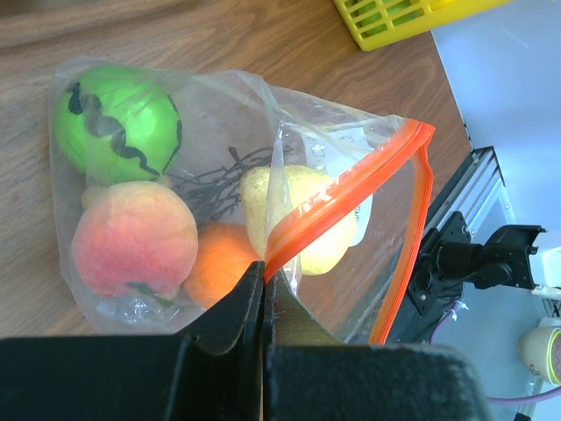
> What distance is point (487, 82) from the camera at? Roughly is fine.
63 cm.
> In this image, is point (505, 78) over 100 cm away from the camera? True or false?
False.
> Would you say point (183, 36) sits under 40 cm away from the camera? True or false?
True.
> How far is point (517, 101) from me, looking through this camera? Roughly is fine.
62 cm.
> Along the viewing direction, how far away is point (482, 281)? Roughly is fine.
49 cm.
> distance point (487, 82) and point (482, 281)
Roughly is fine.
38 cm.
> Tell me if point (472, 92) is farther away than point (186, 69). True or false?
True.
